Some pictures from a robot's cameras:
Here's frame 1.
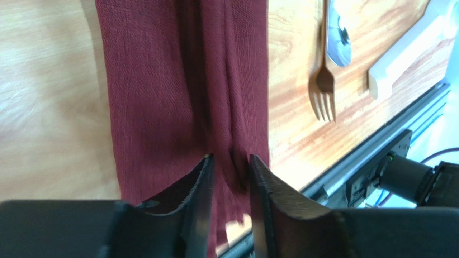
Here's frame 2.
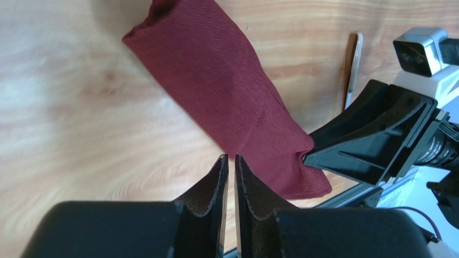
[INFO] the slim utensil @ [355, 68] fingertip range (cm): 25
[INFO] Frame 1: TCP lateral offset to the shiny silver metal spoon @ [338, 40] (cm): 9 to the right
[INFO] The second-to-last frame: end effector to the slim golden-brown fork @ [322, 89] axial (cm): 9
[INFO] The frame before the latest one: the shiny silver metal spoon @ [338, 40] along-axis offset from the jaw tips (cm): 11
